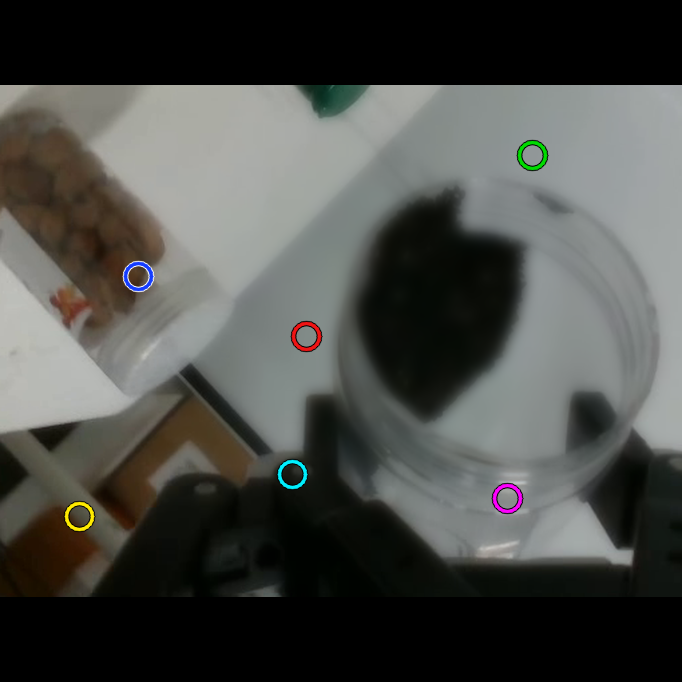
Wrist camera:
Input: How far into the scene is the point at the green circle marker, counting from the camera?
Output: approximately 41.9 inches
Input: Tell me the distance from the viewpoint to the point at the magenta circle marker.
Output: approximately 6.3 inches
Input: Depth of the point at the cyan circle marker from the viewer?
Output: approximately 5.6 inches
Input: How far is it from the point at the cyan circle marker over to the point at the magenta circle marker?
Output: approximately 1.8 inches
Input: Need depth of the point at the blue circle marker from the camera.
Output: approximately 13.2 inches
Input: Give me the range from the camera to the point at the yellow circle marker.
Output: approximately 45.6 inches
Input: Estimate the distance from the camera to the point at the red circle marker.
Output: approximately 44.5 inches
